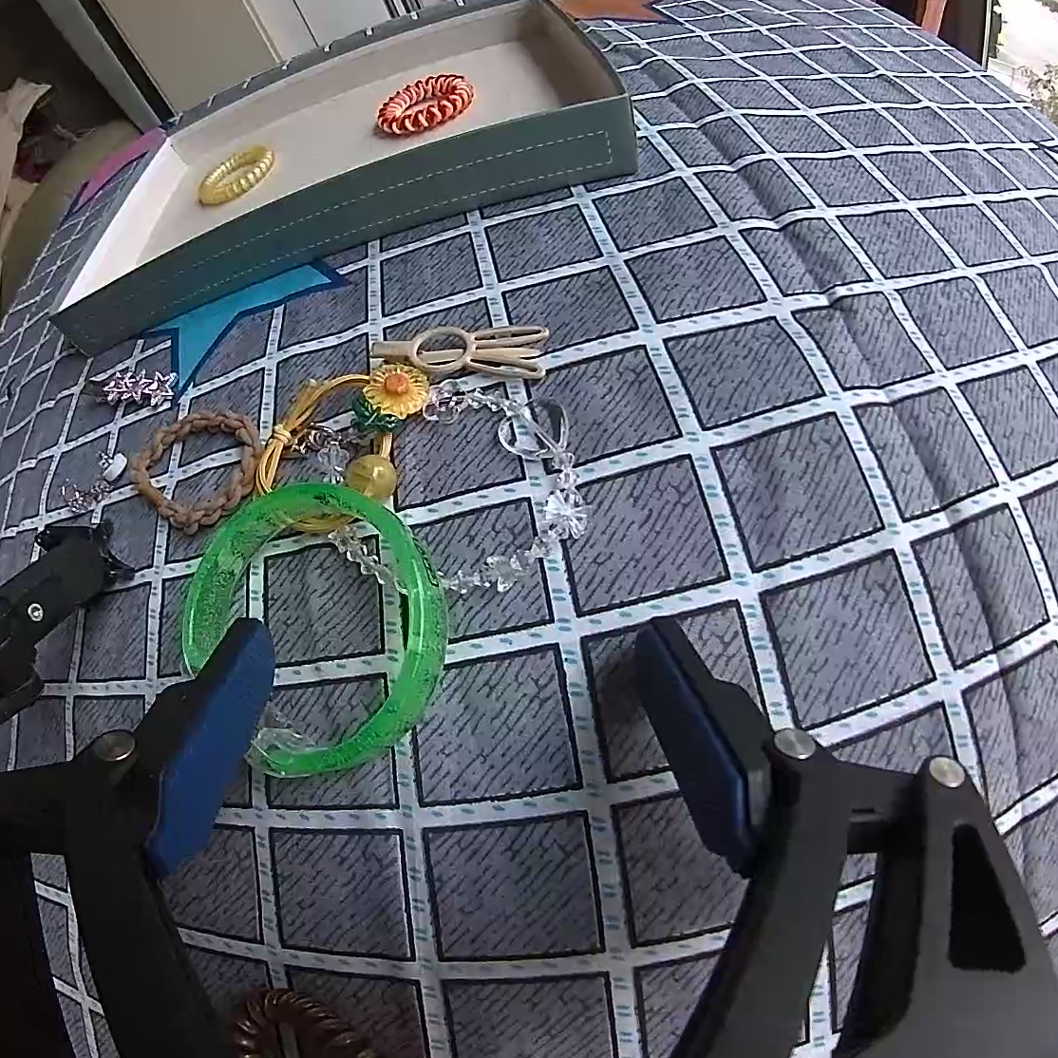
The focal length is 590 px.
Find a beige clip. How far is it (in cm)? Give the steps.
Location: (496, 351)
Opposite edges: (371, 348), (540, 353)
Size in pixels = sqrt((540 - 371)**2 + (353 - 348)**2) = 169 px
True size ~ 5.3 cm
Depth = focal length * true size / size in pixels = 590 * 5.3 / 169 = 18.5 cm
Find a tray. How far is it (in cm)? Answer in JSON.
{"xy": [549, 121], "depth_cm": 18.2}
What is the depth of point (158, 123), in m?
0.967
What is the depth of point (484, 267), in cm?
20.0
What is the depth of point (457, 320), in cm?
19.1
